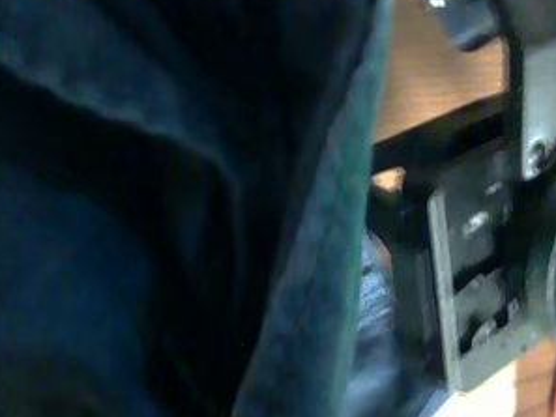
The z-distance from the camera to the spot at (29,371) is 19.2 centimetres.
In this image, the depth of the spot at (30,19) is roughly 18.6 centimetres.
The spot at (508,356) appears at a camera distance of 16.6 centimetres.
